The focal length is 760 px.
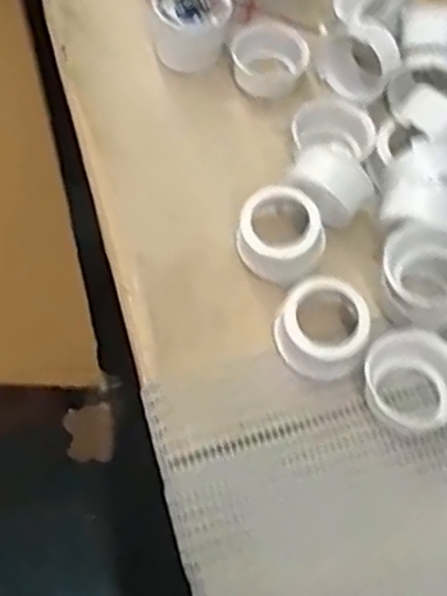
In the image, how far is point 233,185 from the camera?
0.497 metres

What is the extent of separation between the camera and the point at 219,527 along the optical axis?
15.66 inches

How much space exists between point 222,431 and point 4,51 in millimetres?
469

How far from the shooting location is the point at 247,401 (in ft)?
1.413

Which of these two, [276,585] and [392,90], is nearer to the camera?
[276,585]

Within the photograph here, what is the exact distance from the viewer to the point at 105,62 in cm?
54.1

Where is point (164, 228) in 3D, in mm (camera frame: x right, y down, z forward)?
(-38, -44, 480)

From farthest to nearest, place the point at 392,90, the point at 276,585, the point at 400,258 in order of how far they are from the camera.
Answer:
the point at 392,90 > the point at 400,258 > the point at 276,585

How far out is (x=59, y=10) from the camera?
0.557m

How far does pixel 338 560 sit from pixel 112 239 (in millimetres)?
224

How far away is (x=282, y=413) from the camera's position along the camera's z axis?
42.7 centimetres

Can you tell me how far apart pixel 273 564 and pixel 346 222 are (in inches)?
8.01

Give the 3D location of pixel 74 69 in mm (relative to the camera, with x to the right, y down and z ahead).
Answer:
(-107, -165, 534)

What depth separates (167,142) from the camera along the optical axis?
1.677 feet

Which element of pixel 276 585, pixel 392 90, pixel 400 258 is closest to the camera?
pixel 276 585

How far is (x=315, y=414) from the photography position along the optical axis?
1.407 feet

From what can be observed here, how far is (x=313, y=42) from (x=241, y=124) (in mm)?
76

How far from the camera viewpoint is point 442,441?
424 millimetres

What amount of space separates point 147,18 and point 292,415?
324 millimetres

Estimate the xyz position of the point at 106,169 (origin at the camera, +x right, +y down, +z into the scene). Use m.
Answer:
(-0.077, -0.085, 0.496)

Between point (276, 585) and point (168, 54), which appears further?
point (168, 54)

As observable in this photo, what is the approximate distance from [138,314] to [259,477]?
11.7 centimetres
